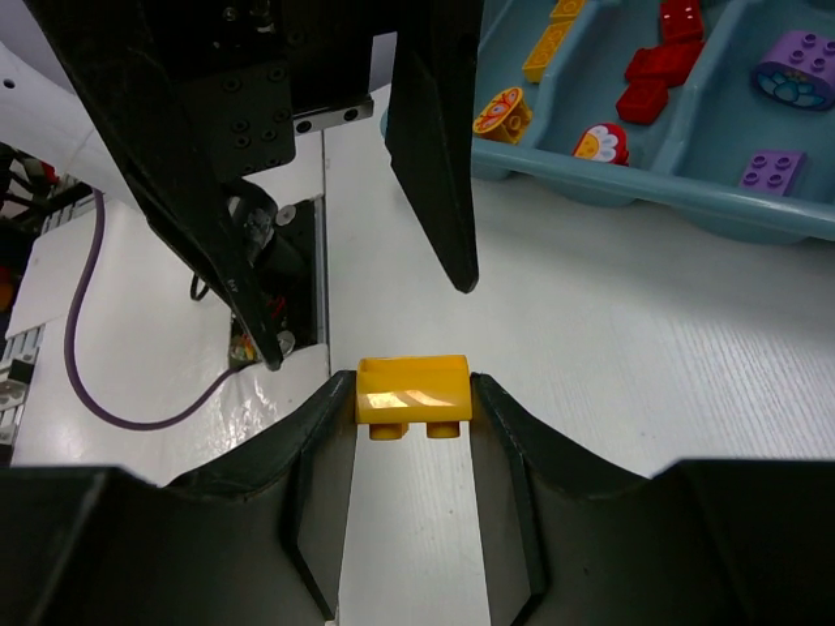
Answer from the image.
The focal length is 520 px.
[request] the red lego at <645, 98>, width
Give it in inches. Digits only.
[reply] 1.5
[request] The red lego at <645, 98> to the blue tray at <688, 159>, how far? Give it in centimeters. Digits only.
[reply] 9.1
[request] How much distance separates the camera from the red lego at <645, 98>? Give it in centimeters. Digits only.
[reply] 45.4
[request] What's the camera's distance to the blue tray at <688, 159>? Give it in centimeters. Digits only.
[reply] 39.8
